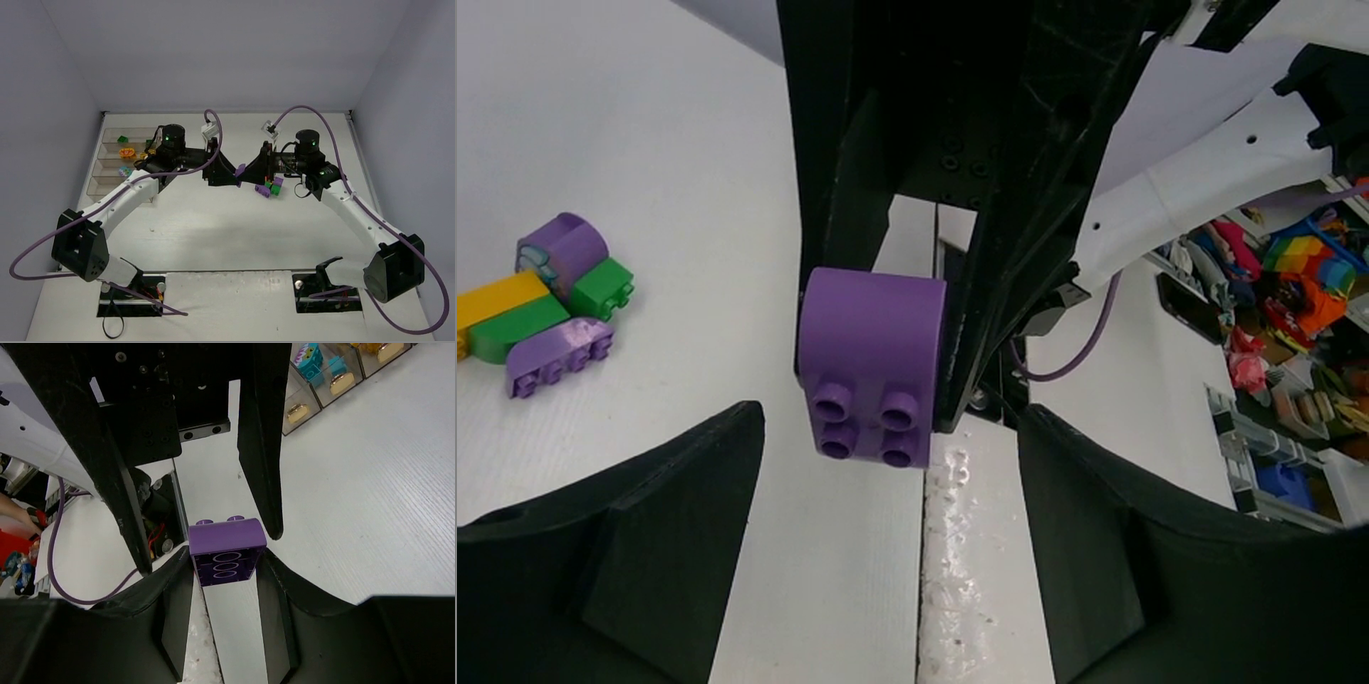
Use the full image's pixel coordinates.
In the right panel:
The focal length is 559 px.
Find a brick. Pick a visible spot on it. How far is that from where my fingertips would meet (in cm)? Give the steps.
Where the fingertips would meet: pixel (886, 414), depth ~ 14.9 cm
Brick: pixel (874, 365), depth ~ 12.7 cm
Forward = object depth - fingertip depth = 12.7 - 14.9 = -2.2 cm
Right of the fingertips ~ -0.2 cm
Down from the fingertips ~ -1.4 cm
Straight-line distance = sqrt(forward**2 + right**2 + down**2) = sqrt((-2.2)**2 + (-0.2)**2 + (-1.4)**2) = 2.6 cm
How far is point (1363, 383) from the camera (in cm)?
338.3
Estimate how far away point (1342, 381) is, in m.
3.41
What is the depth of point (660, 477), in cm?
9.3
